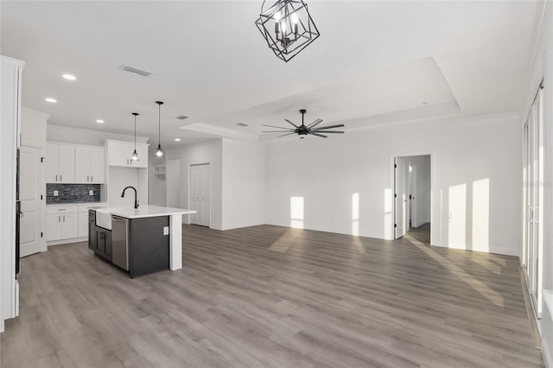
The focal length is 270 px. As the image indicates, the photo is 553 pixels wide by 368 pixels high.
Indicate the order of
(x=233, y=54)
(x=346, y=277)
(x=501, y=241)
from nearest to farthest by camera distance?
1. (x=233, y=54)
2. (x=346, y=277)
3. (x=501, y=241)

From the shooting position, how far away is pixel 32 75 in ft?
11.8

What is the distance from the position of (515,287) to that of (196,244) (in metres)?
5.56

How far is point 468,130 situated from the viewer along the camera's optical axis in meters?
5.57

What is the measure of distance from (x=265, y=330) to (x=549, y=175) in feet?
8.69

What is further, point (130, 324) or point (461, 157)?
point (461, 157)

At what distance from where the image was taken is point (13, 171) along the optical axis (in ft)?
8.58

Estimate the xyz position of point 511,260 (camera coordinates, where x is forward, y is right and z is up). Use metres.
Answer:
(4.77, 4.15, -1.35)

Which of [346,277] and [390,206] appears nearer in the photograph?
[346,277]

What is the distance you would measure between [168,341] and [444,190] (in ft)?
19.3

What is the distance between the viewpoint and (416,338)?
7.73ft

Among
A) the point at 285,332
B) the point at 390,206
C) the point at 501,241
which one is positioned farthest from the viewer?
the point at 390,206

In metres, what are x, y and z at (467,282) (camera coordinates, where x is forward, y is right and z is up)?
(3.69, 2.60, -1.35)

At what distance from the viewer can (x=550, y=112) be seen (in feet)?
6.40

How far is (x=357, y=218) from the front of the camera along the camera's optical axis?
23.4ft

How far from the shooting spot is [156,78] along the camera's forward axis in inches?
144

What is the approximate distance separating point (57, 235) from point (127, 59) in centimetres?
484

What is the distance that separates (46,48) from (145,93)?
143 centimetres

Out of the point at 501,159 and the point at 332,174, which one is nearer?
the point at 501,159

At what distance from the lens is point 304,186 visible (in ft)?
27.1

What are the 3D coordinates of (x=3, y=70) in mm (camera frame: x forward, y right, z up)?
(2596, -2626, 1091)

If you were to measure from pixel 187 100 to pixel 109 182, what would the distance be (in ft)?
12.5

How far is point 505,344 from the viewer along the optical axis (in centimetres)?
228
